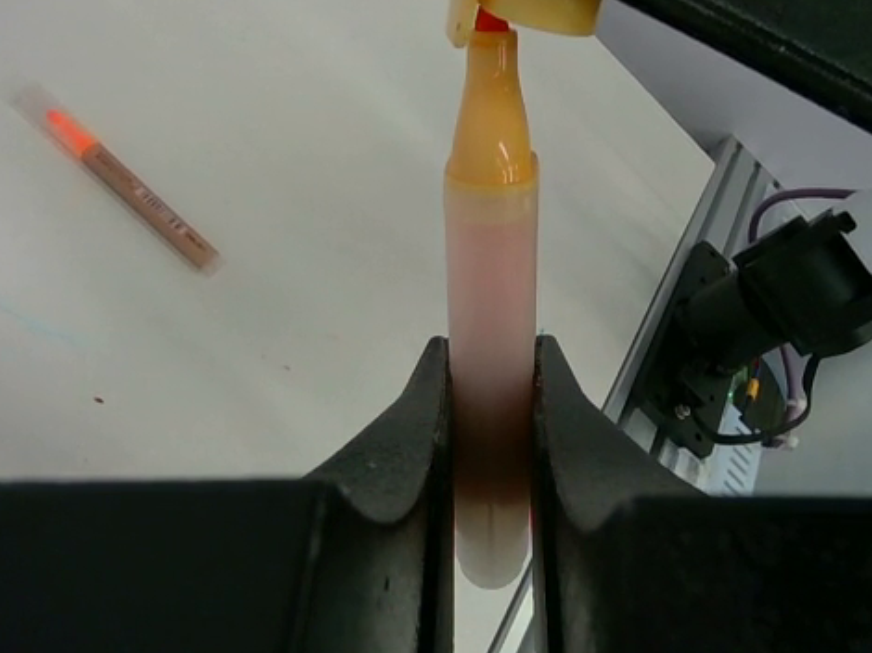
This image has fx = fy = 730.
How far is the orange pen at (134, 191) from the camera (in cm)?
34.2
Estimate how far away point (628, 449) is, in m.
0.090
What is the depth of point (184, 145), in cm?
37.8
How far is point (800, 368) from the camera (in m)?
0.617
